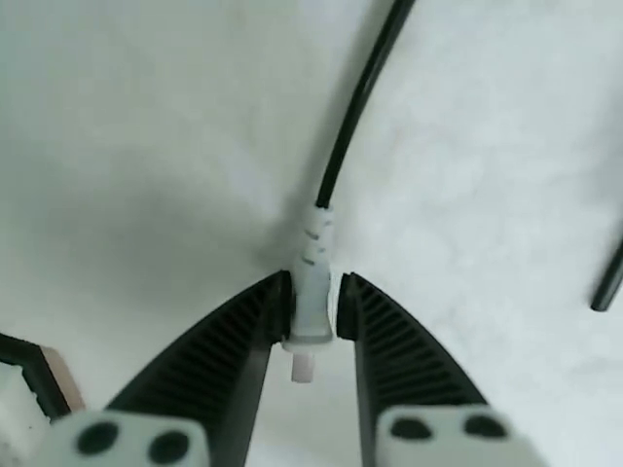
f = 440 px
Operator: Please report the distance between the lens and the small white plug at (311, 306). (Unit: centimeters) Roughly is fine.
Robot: 13 centimeters
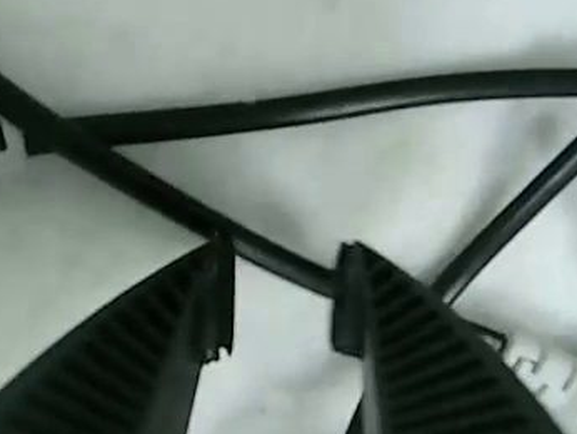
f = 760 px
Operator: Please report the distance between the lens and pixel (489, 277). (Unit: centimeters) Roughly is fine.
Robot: 15 centimeters
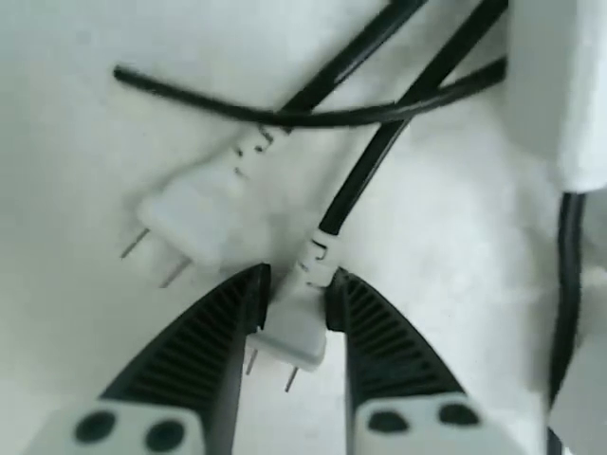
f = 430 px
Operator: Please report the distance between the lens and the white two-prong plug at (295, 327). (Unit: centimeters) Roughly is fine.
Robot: 13 centimeters
